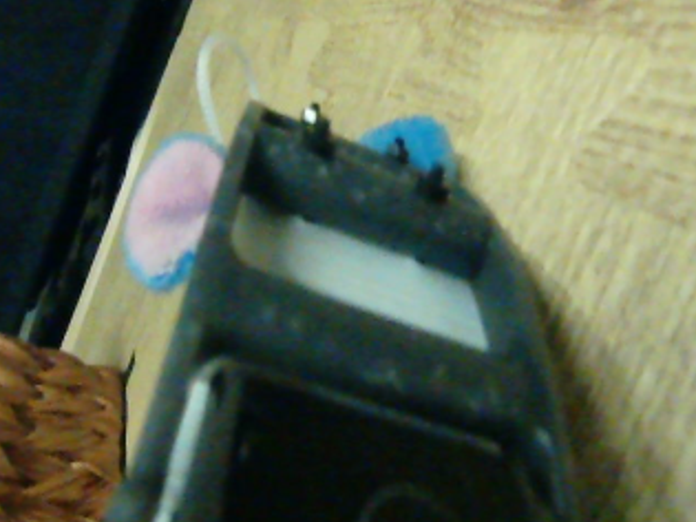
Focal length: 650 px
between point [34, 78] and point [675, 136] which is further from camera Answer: Point [34, 78].
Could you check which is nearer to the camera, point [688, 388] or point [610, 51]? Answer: Point [688, 388].
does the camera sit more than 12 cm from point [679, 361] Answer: Nope.
